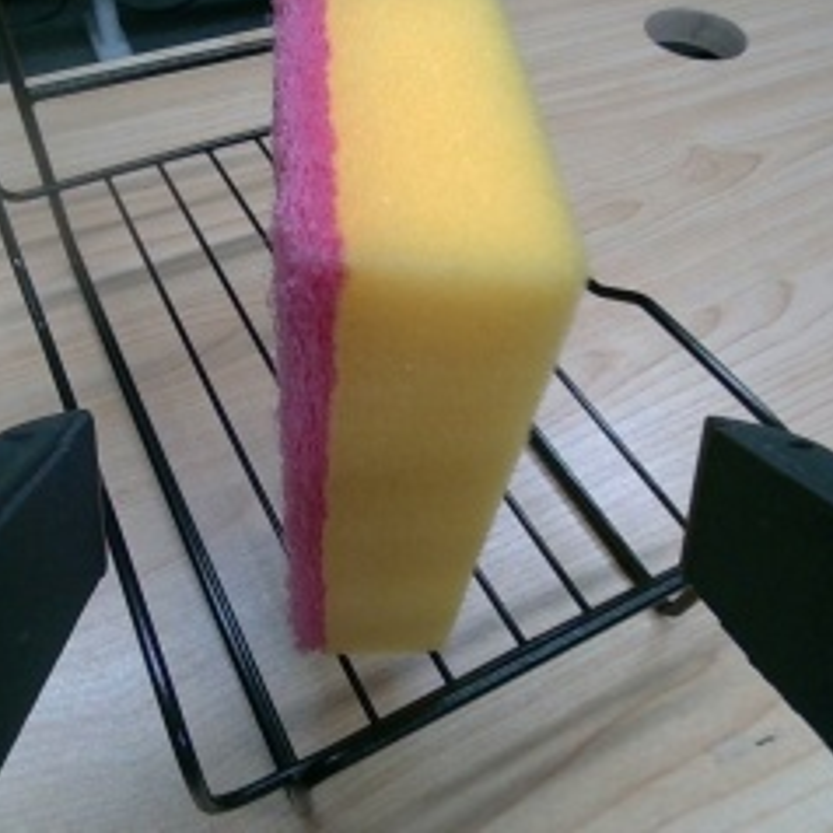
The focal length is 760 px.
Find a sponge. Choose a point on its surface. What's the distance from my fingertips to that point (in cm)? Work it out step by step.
Where the fingertips would meet: pixel (383, 464), depth ≈ 11.4 cm
Sponge: pixel (428, 278), depth ≈ 7.2 cm
Forward = object depth - fingertip depth = 7.2 - 11.4 = -4.2 cm
Right of the fingertips ≈ 0.1 cm
Down from the fingertips ≈ -2.0 cm
Straight-line distance = sqrt(forward^2 + right^2 + down^2) = sqrt((-4.2)^2 + 0.1^2 + (-2.0)^2) = 4.7 cm
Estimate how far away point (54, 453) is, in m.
0.086
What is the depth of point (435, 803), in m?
0.174
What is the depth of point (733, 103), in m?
0.341
